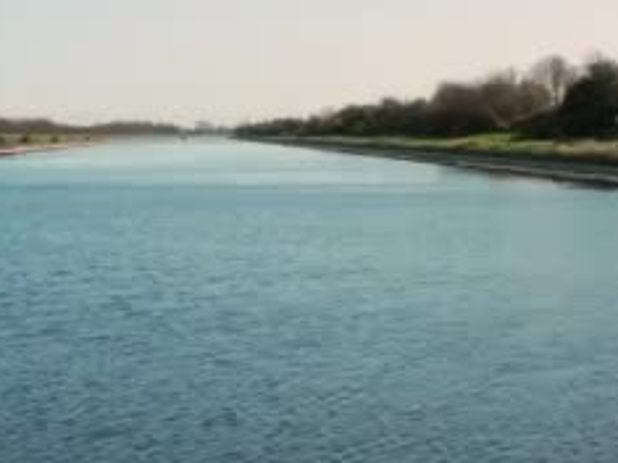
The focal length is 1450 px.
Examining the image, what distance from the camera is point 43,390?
1107 cm

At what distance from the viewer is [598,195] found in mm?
44883

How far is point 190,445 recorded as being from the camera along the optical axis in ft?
30.2

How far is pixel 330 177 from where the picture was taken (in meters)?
64.8

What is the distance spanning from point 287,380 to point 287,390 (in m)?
0.48

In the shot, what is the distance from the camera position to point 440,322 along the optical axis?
15.3 m

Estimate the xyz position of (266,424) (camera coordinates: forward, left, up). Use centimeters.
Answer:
(989, 29, -132)

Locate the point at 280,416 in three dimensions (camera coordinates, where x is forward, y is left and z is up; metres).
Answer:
(10.17, 0.21, -1.30)

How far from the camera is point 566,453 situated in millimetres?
9174

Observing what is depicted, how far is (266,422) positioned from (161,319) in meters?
5.52

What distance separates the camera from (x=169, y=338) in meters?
14.0

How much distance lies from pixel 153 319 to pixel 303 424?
18.6 feet

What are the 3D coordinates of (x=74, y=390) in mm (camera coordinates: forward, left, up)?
(11080, 1803, -1227)

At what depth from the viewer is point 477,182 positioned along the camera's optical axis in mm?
56566

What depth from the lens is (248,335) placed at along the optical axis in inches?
562
